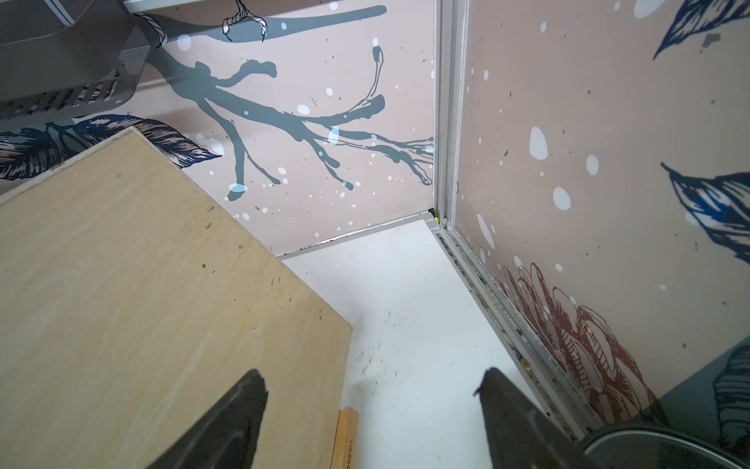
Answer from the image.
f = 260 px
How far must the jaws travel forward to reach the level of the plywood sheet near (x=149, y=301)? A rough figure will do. 7 cm
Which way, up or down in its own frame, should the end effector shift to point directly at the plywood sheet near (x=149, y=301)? down
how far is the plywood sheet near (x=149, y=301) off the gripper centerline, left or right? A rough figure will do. 15 cm left
